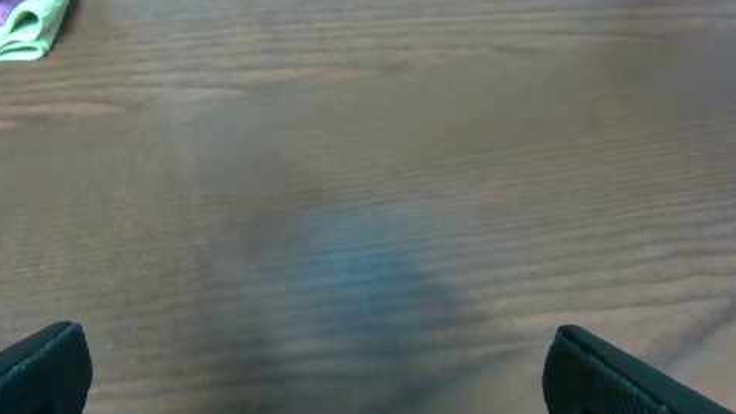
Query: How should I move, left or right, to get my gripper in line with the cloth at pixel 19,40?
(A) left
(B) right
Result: A
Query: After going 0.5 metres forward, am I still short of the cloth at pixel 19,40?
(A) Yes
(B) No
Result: B
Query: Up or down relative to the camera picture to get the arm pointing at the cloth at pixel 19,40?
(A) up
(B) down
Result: A
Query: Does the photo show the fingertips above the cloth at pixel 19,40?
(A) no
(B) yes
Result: A
